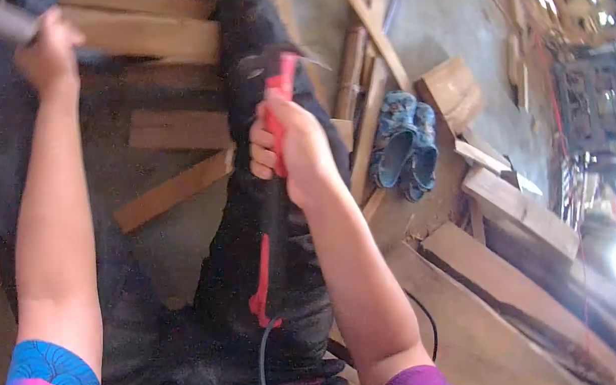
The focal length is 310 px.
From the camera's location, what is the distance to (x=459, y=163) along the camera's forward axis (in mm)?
1041

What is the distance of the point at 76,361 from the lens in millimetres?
176

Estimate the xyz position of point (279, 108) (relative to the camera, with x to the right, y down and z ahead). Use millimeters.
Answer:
(-28, -87, 313)

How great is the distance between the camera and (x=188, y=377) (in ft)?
0.99

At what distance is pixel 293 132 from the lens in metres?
0.30

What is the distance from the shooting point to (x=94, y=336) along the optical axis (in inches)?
9.03

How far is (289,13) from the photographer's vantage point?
57.3 centimetres

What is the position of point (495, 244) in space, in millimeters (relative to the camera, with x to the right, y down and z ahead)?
(643, 183, 909)

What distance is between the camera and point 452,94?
88.2cm

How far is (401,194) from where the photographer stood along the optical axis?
873mm

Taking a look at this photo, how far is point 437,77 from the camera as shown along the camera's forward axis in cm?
86.4

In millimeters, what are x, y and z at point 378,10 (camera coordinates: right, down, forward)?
(216, -505, 756)
